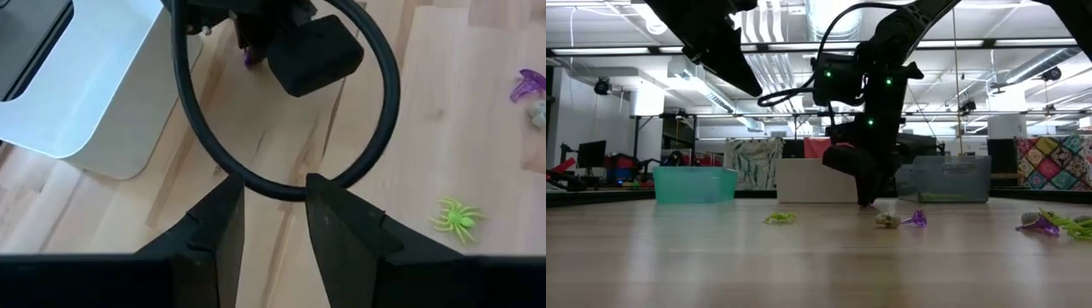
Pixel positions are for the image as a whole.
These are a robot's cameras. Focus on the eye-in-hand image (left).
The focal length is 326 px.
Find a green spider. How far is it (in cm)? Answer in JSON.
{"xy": [456, 216], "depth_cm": 21.9}
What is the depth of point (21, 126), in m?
0.309
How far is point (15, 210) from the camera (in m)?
0.329
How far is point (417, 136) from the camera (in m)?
0.250
